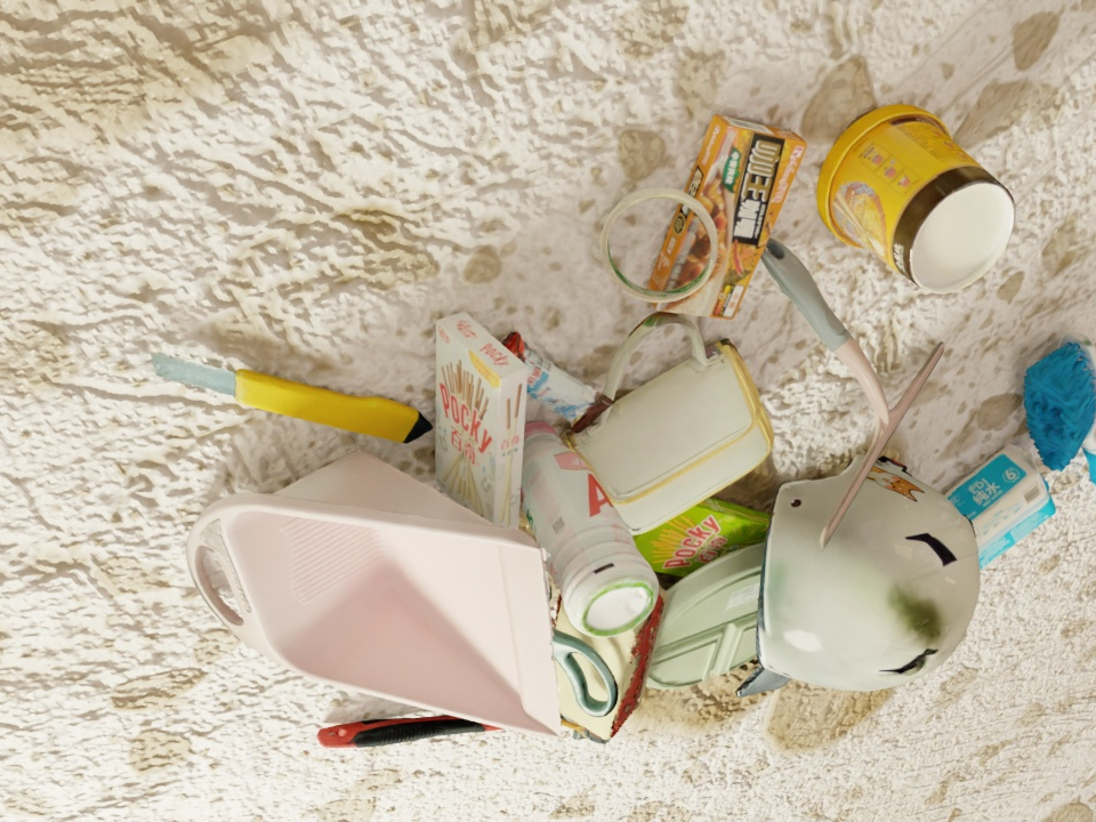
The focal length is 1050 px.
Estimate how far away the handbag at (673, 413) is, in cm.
87.1
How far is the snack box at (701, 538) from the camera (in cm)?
100.4
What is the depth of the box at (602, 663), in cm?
98.1
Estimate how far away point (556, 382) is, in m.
0.793
